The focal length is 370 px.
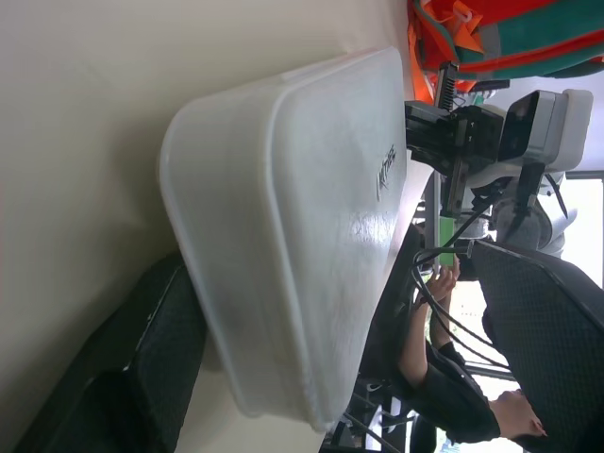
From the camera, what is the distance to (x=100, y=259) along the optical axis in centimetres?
7.4

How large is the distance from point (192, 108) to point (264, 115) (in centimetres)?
1.5

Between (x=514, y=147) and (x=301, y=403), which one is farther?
(x=514, y=147)

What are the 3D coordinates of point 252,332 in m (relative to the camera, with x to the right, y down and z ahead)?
(-0.010, 0.021, 0.074)

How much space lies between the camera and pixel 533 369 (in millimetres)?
74

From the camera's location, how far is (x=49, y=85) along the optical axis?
64mm

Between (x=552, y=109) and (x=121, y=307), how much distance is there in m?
0.25

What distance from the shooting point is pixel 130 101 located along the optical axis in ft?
0.26

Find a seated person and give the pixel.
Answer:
[471,396]

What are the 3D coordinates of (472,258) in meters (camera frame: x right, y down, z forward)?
(0.046, 0.008, 0.100)

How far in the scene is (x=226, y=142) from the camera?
6.3cm

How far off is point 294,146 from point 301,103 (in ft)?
0.03

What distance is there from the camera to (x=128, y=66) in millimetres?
77

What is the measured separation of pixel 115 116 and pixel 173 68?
0.02m

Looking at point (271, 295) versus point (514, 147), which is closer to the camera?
point (271, 295)

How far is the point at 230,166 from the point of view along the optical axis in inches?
2.42

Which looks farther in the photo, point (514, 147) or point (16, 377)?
point (514, 147)

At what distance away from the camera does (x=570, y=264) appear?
0.07 metres
